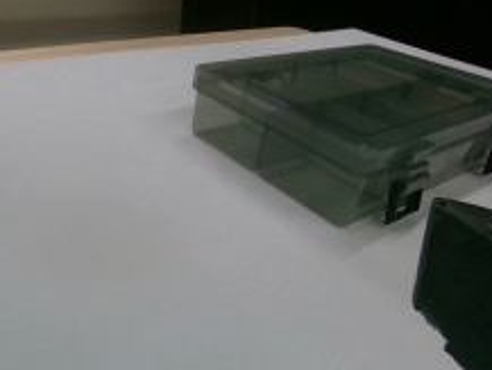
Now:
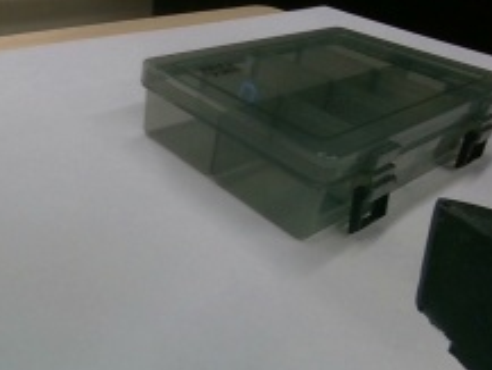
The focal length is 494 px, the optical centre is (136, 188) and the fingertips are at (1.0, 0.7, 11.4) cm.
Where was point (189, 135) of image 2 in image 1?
[235, 135]
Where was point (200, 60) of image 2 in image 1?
[248, 67]
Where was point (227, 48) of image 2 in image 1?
[271, 58]
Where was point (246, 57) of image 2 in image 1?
[287, 67]
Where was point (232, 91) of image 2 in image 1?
[279, 94]
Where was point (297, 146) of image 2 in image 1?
[341, 140]
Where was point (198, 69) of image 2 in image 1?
[246, 75]
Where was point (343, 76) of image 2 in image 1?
[377, 86]
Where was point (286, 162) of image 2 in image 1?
[330, 154]
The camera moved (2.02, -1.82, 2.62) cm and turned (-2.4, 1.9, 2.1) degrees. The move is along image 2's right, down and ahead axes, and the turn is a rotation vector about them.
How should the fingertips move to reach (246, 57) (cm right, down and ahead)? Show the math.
Match in image 1: (287, 67)
Lens distortion: small
Corrected for the turn = (287, 67) rotated by (2.4, -1.9, -2.1) degrees = (266, 41)
Parallax in x = 266 − 246 = 20 px
Pixels from centre = 266 − 136 = 130 px
Depth = (focal length × move right − pixels from centre × move ahead) / parallax = (494 × 2.02 − 130 × 2.62) / 20 = (997.88 − 340.6) / 20 = 657.28 / 20 = 32.9 cm
Right of the camera = (x − centre x) × depth / focal length = (246 − 136) × 32.9 / 494 = 7.3 cm
Down from the camera = (y − centre y) × depth / focal length = (57 − 188) × 32.9 / 494 = -8.7 cm
From the fingertips = (right, down, depth) − fingertips = (7.3, -8.7, 32.9) − (1.0, 0.7, 11.4) = (6.3, -9.4, 21.5) cm
Would the fingertips close on that exact spot? no
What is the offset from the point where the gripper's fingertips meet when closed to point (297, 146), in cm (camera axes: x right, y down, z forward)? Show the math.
Match in image 1: (341, 140)
Lens distortion: small
Corrected for the turn = (341, 140) rotated by (2.4, -1.9, -2.1) degrees = (321, 113)
Parallax in y = 113 − 146 = -33 px
Pixels from centre = 113 − 188 = -75 px
Depth = (focal length × move down − pixels from centre × move ahead) / parallax = (494 × (-1.82) − (-75) × 2.62) / (-33) = (-899.08 − (-196.5)) / (-33) = -702.58 / (-33) = 21.3 cm
Right of the camera = (x − centre x) × depth / focal length = (297 − 136) × 21.3 / 494 = 6.9 cm
Down from the camera = (y − centre y) × depth / focal length = (146 − 188) × 21.3 / 494 = -1.8 cm
From the fingertips = (right, down, depth) − fingertips = (6.9, -1.8, 21.3) − (1.0, 0.7, 11.4) = (5.9, -2.5, 9.9) cm
Would the fingertips close on that exact spot? no
